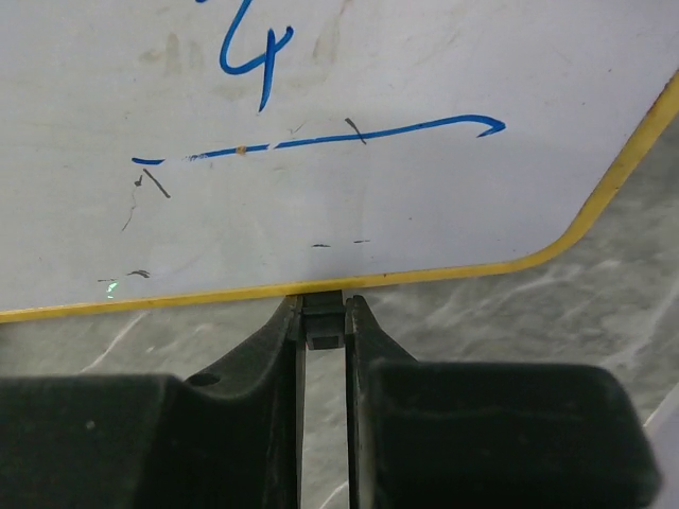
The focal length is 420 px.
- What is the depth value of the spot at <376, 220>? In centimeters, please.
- about 15 cm
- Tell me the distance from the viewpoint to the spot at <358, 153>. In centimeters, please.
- about 13 cm
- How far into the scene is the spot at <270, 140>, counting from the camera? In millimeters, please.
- about 126 mm
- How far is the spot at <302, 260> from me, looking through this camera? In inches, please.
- about 6 in
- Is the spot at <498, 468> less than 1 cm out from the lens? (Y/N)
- N
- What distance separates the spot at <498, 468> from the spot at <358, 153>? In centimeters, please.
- about 11 cm
